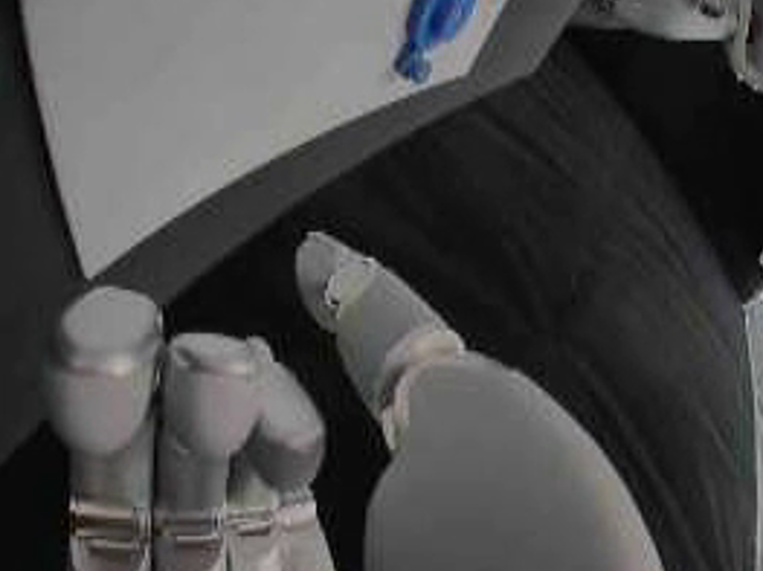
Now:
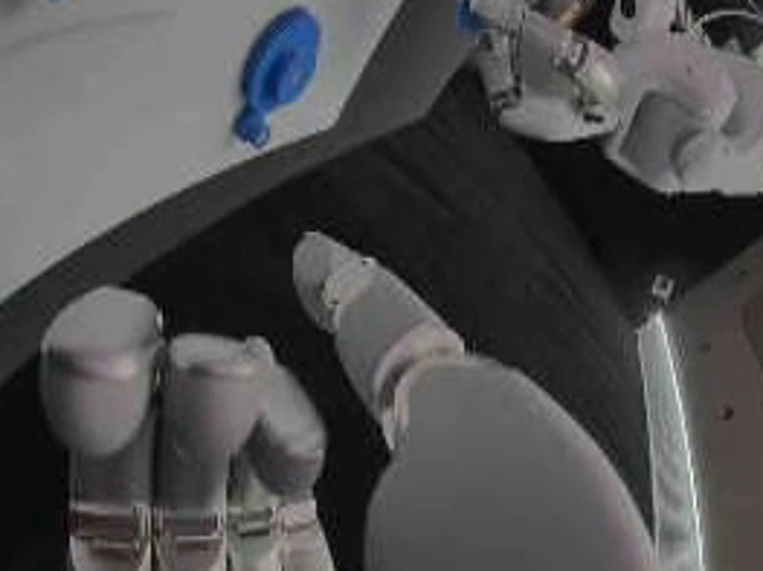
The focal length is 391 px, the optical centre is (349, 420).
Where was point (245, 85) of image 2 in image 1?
[410, 23]
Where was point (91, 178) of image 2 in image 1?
[279, 93]
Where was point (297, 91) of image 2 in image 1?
[455, 31]
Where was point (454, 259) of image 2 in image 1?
[561, 223]
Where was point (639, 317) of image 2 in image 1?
[746, 289]
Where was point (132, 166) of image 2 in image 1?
[312, 89]
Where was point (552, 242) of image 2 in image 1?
[658, 208]
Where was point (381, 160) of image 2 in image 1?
[485, 123]
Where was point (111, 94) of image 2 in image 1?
[310, 10]
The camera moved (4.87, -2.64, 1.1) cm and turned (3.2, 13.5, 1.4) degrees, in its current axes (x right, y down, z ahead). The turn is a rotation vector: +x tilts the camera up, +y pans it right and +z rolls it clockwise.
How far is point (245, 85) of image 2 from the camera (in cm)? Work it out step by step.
Same point in image 1: (410, 23)
Lens distortion: too large to triangulate
Estimated depth ≈ 19.6 cm
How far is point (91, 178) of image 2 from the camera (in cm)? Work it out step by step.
Same point in image 1: (279, 93)
Lens distortion: too large to triangulate
Estimated depth ≈ 15.2 cm
